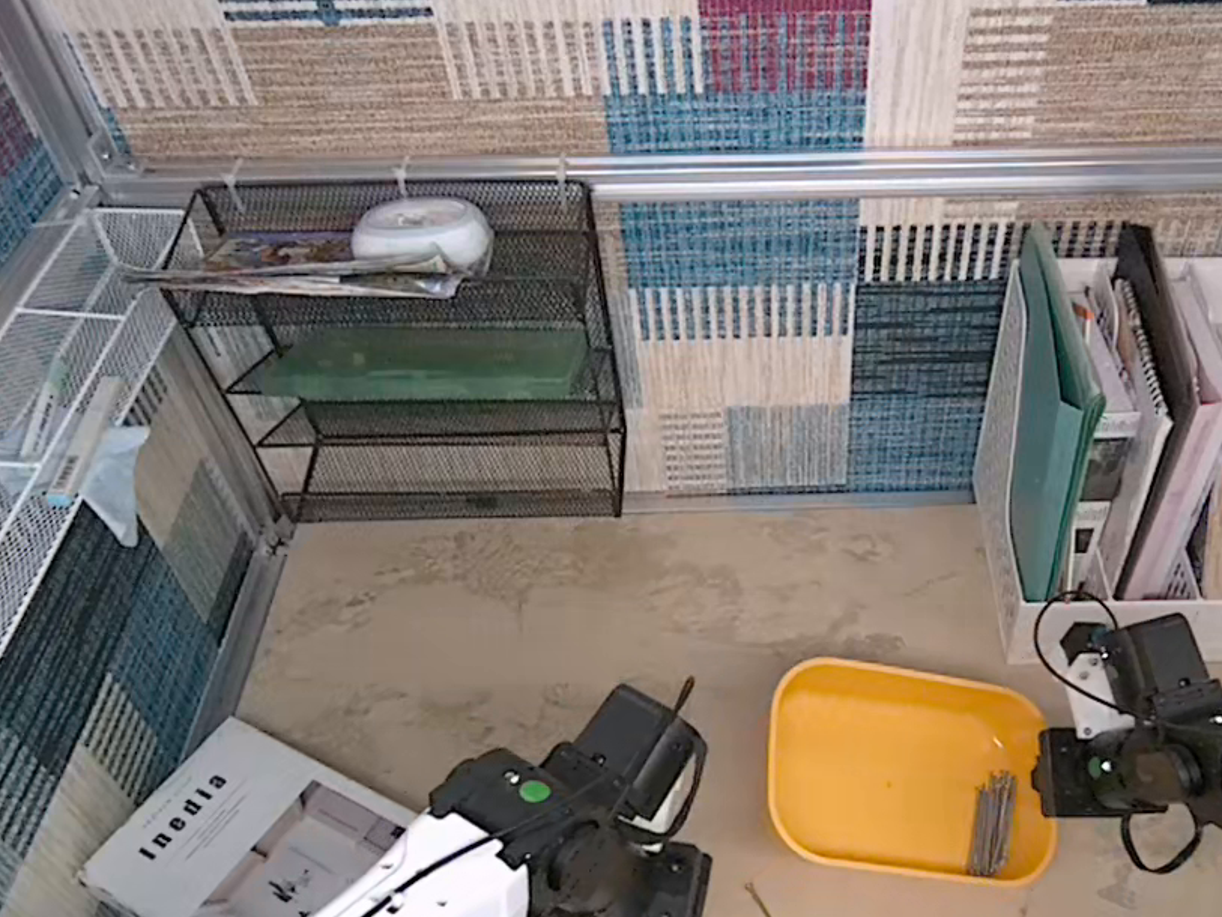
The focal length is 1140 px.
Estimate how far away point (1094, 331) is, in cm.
101.4
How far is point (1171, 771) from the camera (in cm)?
69.9
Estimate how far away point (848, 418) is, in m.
1.191
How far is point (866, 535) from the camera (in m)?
1.200
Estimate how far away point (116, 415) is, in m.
0.822
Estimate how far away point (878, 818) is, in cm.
95.6
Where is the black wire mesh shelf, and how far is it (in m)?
(382, 349), 1.072 m
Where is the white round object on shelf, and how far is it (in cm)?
(456, 235), 89.7 cm
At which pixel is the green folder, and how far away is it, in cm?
(1060, 397), 86.8 cm
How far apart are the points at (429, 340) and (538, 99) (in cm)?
27.1
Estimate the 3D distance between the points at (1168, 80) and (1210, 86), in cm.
3.6
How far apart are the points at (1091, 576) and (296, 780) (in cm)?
73.3
